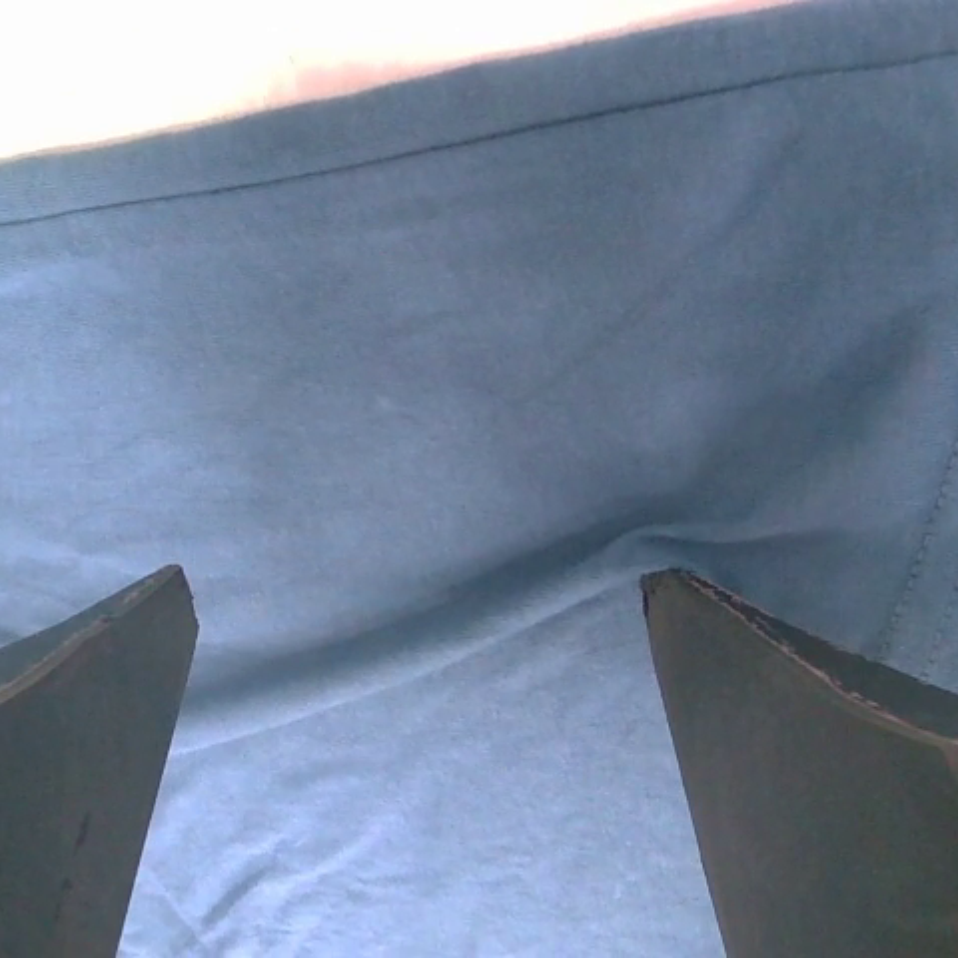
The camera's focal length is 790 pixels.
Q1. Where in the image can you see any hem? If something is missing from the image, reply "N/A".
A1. (390, 150)

